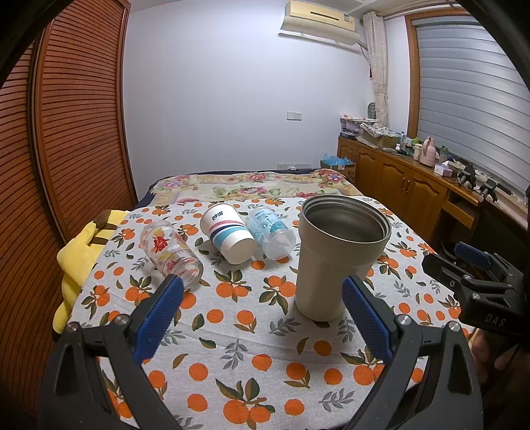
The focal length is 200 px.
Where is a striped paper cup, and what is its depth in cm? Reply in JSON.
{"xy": [227, 233], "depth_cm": 29.2}
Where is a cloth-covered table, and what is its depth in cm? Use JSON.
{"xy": [252, 357], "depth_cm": 18.2}
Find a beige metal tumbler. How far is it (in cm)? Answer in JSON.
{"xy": [335, 258], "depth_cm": 15.8}
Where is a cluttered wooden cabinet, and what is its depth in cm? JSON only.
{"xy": [414, 179], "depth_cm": 122.8}
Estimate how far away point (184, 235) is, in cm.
36.7
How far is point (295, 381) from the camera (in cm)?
15.7
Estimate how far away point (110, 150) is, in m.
0.850
